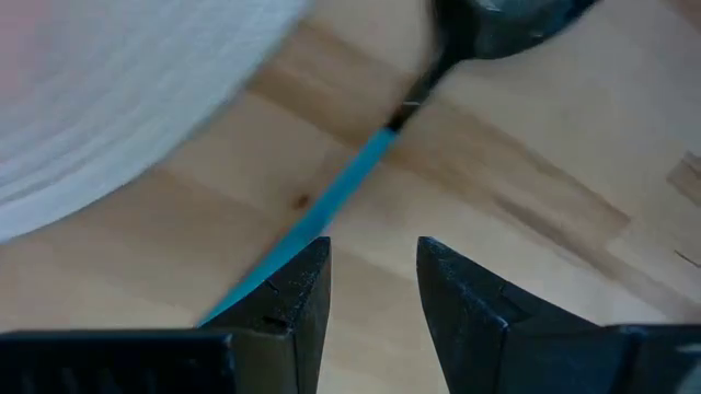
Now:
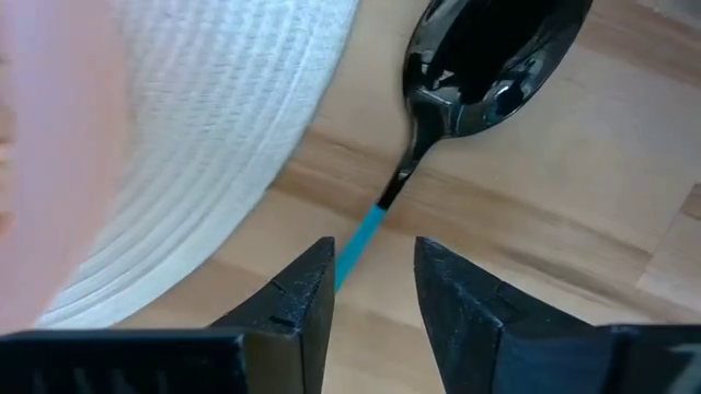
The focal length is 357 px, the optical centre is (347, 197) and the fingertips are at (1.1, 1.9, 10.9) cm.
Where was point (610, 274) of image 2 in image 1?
[585, 232]
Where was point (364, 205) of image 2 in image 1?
[363, 129]
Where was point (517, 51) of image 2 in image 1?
out of view
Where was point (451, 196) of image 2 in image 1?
[456, 130]
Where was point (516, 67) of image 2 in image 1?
out of view
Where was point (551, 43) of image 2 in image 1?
out of view
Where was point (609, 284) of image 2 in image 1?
[581, 242]
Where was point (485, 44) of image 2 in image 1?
out of view
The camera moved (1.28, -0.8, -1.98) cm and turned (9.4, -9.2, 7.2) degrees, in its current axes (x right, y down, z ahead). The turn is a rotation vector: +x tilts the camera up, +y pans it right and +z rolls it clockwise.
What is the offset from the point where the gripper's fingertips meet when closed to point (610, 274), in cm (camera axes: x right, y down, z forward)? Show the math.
In image 1: (585, 232)
Lens distortion: small
Corrected for the turn = (585, 232) rotated by (-9.4, 9.2, -7.2) degrees = (694, 262)
Disparity in x = 694 - 610 = 84 px
Pixels from centre = 694 - 347 = 347 px
Depth = (focal length * move right - pixels from centre * move ahead) / disparity = (357 * 1.28 - 347 * (-1.98)) / 84 = (456.96 - (-687.06)) / 84 = 1144.02 / 84 = 13.6 cm
Right of the camera ~ 10.2 cm
Down from the camera ~ 3.0 cm
Offset = (right, down, depth) - fingertips = (10.2, 3.0, 13.6) - (1.1, 1.9, 10.9) = (9.1, 1.1, 2.7) cm
Would the fingertips close on that exact spot? no
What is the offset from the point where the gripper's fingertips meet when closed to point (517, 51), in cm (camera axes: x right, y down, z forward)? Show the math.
In image 1: out of view, so can't triangulate
Depth ~ 10.8 cm
Right of the camera = (x - centre x) * depth / focal length = (517 - 347) * 10.8 / 357 = 5.1 cm
Down from the camera = (y - centre y) * depth / focal length = (51 - 197) * 10.8 / 357 = -4.4 cm
Offset = (right, down, depth) - fingertips = (5.1, -4.4, 10.8) - (1.1, 1.9, 10.9) = (4.0, -6.3, -0.1) cm
Would the fingertips close on that exact spot? no
